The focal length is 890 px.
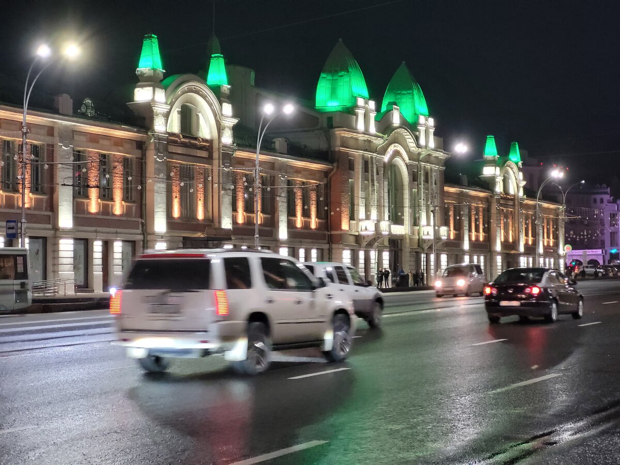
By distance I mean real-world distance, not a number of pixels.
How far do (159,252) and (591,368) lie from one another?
6659 mm

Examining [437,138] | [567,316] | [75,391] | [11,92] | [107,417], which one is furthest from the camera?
[437,138]

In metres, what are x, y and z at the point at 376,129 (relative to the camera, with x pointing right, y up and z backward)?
(4.92, 7.60, -66.31)

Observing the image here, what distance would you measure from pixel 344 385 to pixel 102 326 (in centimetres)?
1202

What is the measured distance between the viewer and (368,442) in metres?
8.02

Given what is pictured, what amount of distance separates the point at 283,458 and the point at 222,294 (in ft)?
16.9

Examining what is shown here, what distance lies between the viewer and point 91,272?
4422 centimetres

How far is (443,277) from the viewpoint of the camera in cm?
4212

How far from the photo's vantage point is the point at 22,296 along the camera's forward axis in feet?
102

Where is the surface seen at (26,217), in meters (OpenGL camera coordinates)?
(-12.94, 0.70, -40.84)

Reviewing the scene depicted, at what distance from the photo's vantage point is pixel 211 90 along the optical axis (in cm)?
5034

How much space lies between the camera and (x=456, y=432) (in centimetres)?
855

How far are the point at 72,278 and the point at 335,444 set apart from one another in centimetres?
3661

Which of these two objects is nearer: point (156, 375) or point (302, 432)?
point (302, 432)

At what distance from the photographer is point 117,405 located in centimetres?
994

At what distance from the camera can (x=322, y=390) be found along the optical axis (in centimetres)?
1117

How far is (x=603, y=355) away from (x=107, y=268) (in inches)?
1328

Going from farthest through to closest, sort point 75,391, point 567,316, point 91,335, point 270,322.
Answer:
point 567,316 > point 91,335 > point 270,322 > point 75,391

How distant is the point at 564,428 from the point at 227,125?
44.0m

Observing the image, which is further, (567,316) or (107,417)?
(567,316)

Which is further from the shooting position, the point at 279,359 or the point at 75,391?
the point at 279,359

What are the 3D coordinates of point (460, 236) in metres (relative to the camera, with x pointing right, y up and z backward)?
(13.24, -0.39, -78.62)

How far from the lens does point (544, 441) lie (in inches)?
320
